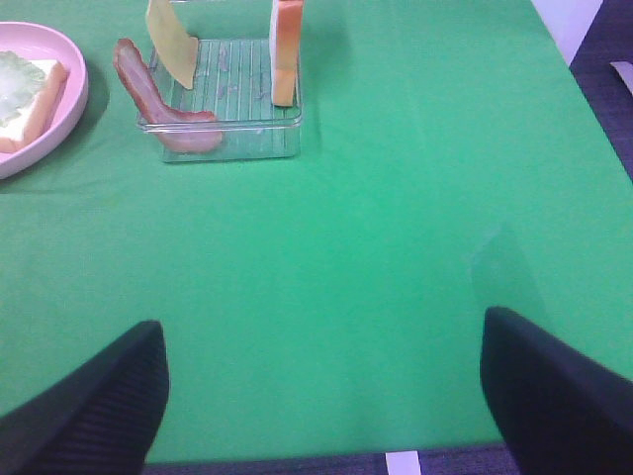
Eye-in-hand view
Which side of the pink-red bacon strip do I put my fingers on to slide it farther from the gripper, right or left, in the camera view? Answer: right
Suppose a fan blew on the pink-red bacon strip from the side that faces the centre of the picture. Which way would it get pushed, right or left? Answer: left
